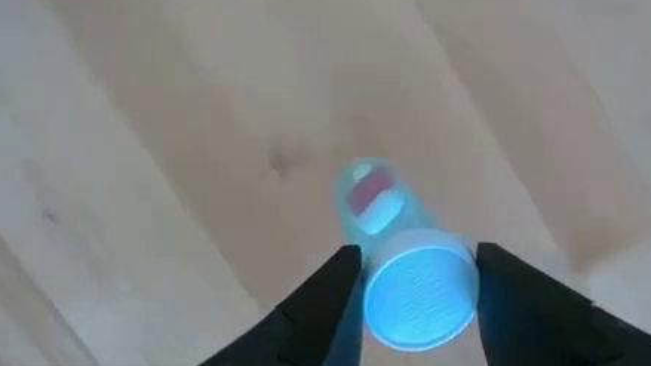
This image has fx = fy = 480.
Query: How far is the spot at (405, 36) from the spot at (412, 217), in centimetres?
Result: 10.7 cm
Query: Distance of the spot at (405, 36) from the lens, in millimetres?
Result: 206 mm
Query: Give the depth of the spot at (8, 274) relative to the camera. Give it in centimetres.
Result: 26.9 cm
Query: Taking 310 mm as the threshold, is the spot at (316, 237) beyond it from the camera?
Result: no
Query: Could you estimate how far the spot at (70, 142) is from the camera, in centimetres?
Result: 24.5 cm
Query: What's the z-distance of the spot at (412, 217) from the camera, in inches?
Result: 5.1 in
